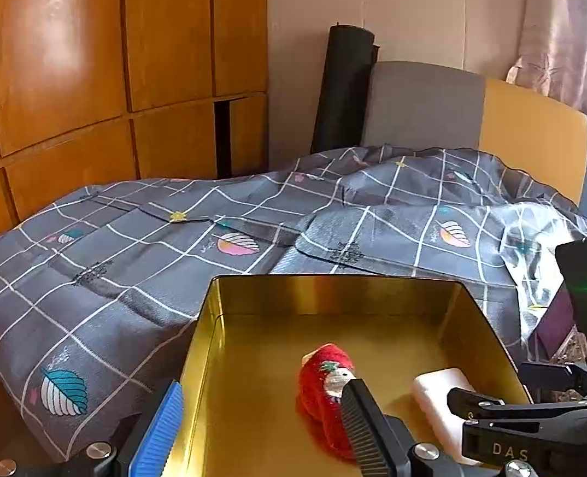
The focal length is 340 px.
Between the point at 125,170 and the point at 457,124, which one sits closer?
the point at 125,170

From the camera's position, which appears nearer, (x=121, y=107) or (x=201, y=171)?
(x=121, y=107)

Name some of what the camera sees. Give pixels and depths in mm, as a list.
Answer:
- grey checked quilt (94, 285): 402 mm
- black roll (343, 88): 1127 mm
- open gold tin (209, 378): 284 mm
- white soft block (439, 402): 243 mm

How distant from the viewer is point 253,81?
1.313 metres

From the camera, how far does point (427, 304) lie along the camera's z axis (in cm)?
36.0

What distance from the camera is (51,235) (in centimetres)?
53.2

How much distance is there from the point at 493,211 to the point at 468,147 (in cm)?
44.8

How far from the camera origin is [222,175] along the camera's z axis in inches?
50.93

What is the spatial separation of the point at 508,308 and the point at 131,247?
0.557 metres

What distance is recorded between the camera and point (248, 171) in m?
1.419

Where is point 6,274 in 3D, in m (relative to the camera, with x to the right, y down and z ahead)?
(-0.480, 0.038, 0.413)

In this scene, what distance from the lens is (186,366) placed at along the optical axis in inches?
9.27

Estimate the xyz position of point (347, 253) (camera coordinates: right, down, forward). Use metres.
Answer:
(0.079, 0.021, 0.487)

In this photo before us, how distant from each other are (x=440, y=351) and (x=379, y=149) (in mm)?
814

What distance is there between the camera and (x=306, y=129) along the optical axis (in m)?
1.461

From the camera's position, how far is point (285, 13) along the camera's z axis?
124.9cm

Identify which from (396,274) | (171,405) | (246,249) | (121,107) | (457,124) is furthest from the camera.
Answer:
(457,124)

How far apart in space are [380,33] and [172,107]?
84.7 cm
